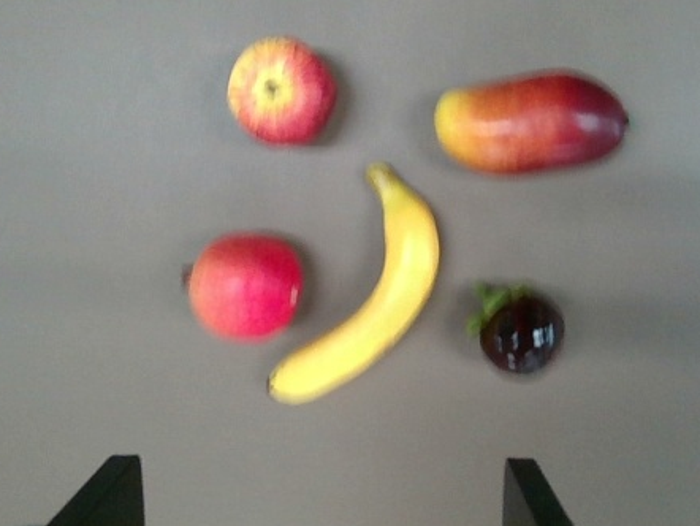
**Depth of the surface at (30, 407) from the viewer (centimeters)? Number only.**
53.5

**In this picture, how far from the camera is the apple at pixel (281, 89) (centimeters)? Number only.**
39.2

**Please estimate how far the surface at (219, 480) lies from the surface at (73, 92). Answer in centimeters. Number only.**
33.6

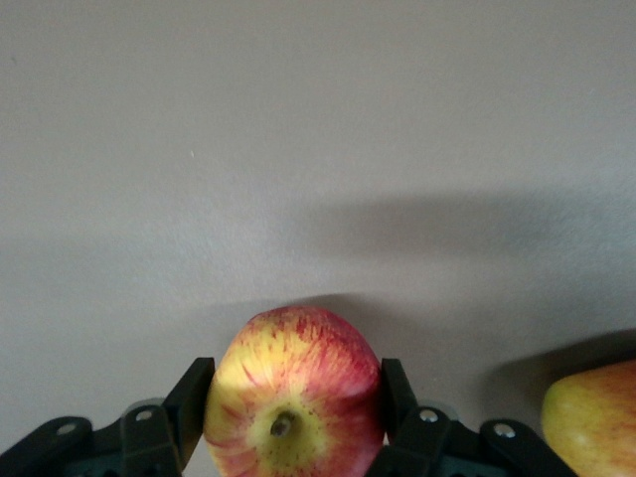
**Depth of the apple at pixel (296, 390) from the viewer (centimeters)? Number only.**
12.8

**In this picture, how far from the camera is the surface at (196, 320) (centimeters)? Number only.**
20.7

**Please estimate how far the surface at (108, 333) lies from the apple at pixel (296, 390). Answer in centimeters. Number only.**
14.0

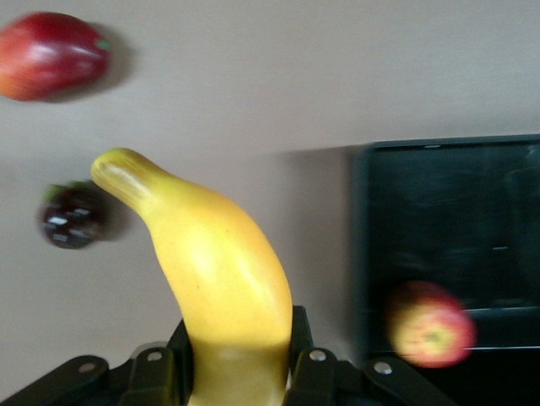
**Depth of the banana at pixel (210, 282) from the viewer (centimeters)? Number only.**
12.3

**In this picture, how far from the camera is the surface at (111, 83) (centimeters)? Number only.**
34.5

**Please estimate how far the banana at pixel (210, 282) lies from the surface at (162, 367). Answer in centimeters. Number only.**
2.9

